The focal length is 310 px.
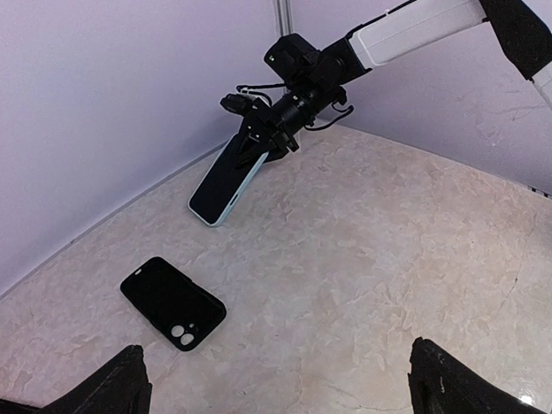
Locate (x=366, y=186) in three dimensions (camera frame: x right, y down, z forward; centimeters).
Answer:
(15.2, -3.5, 51.0)

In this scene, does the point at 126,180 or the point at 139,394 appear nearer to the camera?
the point at 139,394

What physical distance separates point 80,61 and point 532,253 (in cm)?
76.5

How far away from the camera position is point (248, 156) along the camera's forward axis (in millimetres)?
466

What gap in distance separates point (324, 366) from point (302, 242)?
7.11 inches

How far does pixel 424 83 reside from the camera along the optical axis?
579 millimetres

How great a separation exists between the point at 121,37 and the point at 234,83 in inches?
11.63

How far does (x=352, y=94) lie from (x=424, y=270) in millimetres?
507

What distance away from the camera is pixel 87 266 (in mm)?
430

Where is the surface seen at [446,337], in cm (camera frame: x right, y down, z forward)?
(18.7, 14.2, 28.7)

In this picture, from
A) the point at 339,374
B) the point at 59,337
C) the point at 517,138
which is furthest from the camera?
the point at 517,138

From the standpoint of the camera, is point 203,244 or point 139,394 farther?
point 203,244

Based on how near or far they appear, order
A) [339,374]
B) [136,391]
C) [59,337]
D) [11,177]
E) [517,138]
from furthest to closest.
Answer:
1. [517,138]
2. [11,177]
3. [59,337]
4. [339,374]
5. [136,391]

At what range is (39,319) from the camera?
35.0 centimetres

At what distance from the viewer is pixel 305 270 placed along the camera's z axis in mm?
389

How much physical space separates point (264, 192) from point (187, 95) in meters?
0.272

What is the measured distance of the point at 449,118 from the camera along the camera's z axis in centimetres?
58.1

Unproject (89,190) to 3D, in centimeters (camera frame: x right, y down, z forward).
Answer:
(-34.3, -3.1, 50.6)

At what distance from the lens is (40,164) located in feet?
1.359

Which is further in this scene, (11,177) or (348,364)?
(11,177)

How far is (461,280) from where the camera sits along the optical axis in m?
0.339

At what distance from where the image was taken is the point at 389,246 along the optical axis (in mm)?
402

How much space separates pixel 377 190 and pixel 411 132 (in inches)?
10.53
